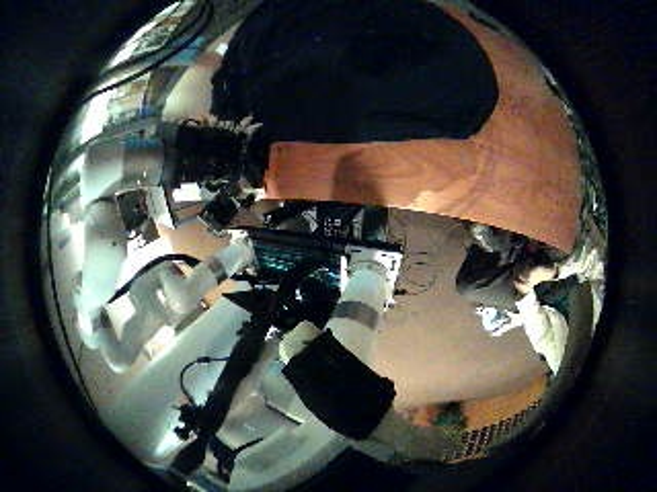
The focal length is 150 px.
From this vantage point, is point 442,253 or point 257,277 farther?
point 442,253

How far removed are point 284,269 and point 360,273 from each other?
0.276 m

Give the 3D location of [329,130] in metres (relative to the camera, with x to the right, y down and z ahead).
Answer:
(0.010, -0.182, 0.218)

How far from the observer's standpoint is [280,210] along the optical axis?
0.544 meters

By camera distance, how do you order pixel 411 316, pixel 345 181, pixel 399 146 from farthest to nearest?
1. pixel 411 316
2. pixel 345 181
3. pixel 399 146

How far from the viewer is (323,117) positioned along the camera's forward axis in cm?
21.1

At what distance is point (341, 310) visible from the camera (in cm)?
25.6

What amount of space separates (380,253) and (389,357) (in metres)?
2.132

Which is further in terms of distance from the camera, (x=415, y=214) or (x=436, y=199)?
(x=415, y=214)

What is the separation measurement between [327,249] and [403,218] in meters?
0.775

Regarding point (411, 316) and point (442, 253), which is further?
point (411, 316)

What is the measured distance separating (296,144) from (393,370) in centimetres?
279.2

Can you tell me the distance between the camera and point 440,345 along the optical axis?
122.5 centimetres

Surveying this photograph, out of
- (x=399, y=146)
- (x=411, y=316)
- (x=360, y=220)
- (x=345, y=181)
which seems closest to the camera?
(x=399, y=146)

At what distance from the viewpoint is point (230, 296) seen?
1.541ft

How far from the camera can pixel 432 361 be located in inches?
54.07

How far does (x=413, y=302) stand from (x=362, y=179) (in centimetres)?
132.8

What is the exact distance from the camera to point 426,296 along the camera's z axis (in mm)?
1099

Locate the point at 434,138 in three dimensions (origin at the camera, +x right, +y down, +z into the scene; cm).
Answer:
(15.5, -14.5, 16.0)

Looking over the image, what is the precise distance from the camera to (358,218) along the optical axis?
709 mm

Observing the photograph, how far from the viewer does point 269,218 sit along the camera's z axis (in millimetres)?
501

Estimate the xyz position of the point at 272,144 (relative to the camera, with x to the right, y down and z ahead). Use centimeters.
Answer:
(-10.5, -20.0, 27.6)

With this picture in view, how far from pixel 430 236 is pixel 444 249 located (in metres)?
0.145
